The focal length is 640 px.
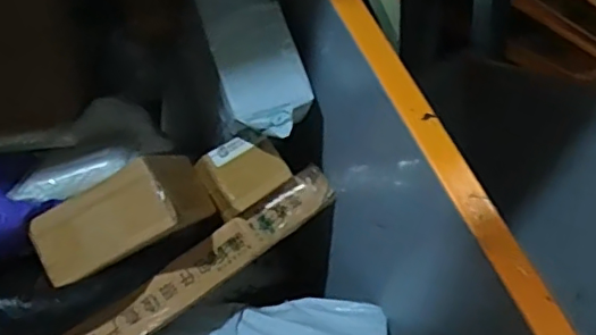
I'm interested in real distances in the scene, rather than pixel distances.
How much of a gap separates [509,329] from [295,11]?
41.8 centimetres

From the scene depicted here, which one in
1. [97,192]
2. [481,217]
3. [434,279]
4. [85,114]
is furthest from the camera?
[85,114]

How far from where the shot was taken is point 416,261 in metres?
0.731

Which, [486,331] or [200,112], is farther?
[200,112]

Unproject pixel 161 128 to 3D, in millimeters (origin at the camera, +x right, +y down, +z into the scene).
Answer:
(-187, -53, 883)

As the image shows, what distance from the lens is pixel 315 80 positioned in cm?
73.3

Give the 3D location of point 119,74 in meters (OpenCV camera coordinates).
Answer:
(-0.240, -0.126, 0.867)

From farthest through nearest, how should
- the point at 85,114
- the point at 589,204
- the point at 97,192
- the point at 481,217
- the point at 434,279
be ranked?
1. the point at 589,204
2. the point at 85,114
3. the point at 434,279
4. the point at 97,192
5. the point at 481,217

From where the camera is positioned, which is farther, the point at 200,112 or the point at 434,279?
the point at 200,112

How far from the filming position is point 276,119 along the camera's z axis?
698 millimetres

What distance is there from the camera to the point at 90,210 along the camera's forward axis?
0.637 metres

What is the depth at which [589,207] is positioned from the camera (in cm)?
133.6

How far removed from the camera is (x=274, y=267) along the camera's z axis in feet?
3.280

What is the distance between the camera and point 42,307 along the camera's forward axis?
0.602 meters

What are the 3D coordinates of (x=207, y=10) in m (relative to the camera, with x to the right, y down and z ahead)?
(-0.103, -0.177, 0.725)

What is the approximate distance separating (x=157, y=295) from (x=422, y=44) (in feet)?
4.234

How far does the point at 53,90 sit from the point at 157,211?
0.397m

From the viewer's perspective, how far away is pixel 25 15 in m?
0.853

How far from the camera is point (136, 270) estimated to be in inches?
26.39

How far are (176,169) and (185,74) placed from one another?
18.4 cm

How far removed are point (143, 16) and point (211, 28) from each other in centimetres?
15.9

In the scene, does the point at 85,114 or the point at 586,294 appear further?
the point at 586,294

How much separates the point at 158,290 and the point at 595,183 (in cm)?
98.3
